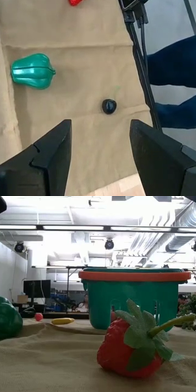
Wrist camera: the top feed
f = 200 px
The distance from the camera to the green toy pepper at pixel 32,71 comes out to 10 inches.
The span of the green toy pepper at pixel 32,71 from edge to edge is 2 inches.
